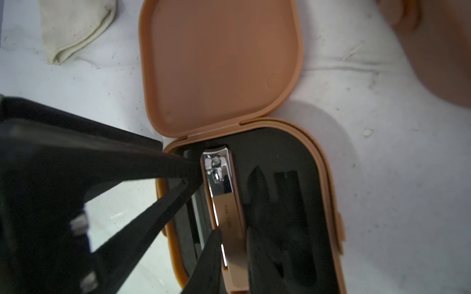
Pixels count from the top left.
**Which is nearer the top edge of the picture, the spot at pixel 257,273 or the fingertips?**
The fingertips are closer to the top edge than the spot at pixel 257,273.

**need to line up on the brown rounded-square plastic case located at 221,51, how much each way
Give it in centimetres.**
0.8 centimetres to the left and 9.0 centimetres up to line up with the brown rounded-square plastic case located at 221,51.

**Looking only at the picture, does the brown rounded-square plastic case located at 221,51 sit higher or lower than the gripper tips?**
The brown rounded-square plastic case located at 221,51 is higher in the picture.

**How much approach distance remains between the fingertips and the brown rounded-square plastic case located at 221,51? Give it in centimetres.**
That'd be 5.0 centimetres.

